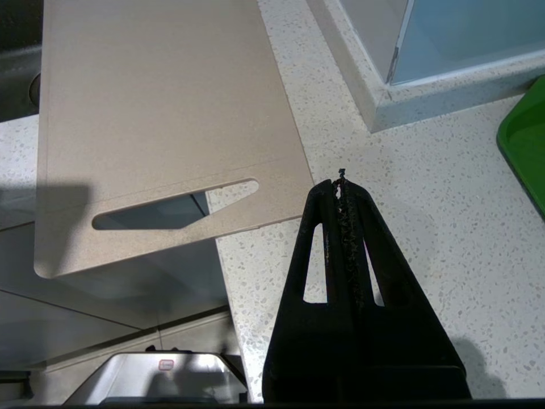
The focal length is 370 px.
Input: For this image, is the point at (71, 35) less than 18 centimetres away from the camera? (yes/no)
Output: No
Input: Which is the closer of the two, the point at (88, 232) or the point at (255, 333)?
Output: The point at (255, 333)
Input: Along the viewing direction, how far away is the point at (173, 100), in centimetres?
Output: Around 37.8 centimetres
